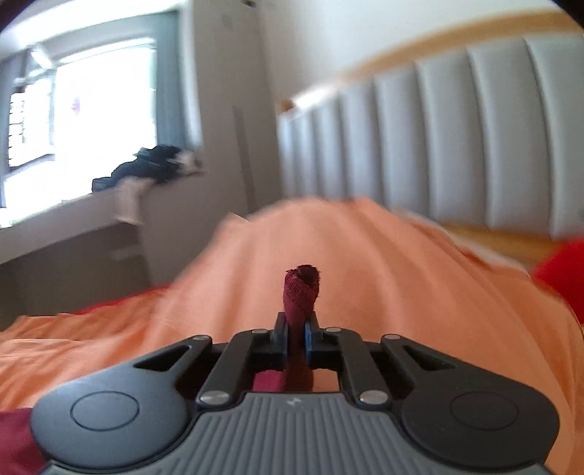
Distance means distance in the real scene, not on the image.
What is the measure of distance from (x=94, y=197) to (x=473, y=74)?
1834 mm

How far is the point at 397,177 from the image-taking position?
0.72 meters

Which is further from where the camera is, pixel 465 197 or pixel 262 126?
pixel 262 126

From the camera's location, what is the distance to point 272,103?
169.4 cm

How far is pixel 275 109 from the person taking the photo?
1712 mm

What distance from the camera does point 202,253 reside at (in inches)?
64.98

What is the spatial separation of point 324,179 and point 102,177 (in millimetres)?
1422

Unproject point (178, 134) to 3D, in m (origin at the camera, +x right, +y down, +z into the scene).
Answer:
(-0.929, -0.982, 1.849)

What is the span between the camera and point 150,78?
1.80 m

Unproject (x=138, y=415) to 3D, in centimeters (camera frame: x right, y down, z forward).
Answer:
(-3.6, 3.6, 4.7)

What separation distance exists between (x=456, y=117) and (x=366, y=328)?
1.993ft

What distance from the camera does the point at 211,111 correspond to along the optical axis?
1511 mm

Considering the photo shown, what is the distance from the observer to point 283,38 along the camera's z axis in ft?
4.65

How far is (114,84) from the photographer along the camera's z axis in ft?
5.50

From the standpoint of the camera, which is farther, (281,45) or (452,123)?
(281,45)

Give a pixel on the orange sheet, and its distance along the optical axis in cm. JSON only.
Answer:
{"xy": [365, 274], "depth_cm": 22.2}

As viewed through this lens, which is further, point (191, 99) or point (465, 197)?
point (191, 99)

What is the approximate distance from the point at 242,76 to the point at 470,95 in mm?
1617

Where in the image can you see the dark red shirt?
(301, 292)

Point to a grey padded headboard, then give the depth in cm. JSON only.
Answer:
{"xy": [456, 128], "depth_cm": 51.2}
